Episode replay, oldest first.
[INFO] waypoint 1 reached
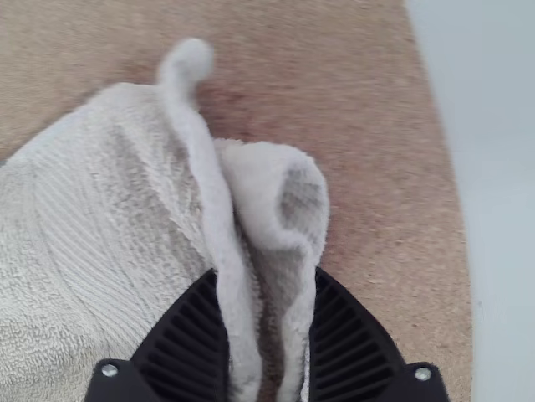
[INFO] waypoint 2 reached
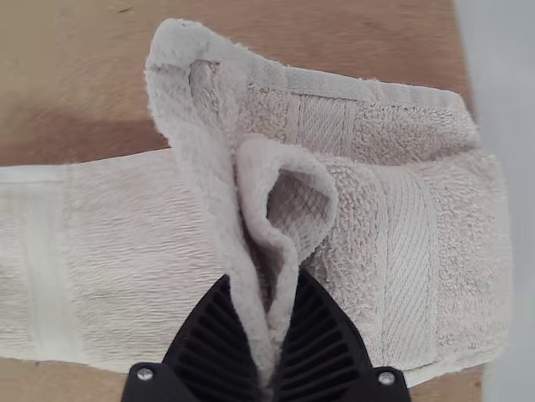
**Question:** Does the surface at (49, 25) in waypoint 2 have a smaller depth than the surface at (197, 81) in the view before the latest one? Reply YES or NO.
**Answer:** NO

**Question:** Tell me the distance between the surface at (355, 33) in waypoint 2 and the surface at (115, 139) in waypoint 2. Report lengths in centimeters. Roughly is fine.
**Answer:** 13

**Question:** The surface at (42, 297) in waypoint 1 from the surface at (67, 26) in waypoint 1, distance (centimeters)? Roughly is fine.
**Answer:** 9

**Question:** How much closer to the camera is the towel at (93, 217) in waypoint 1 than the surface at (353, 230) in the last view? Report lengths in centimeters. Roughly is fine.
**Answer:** 3

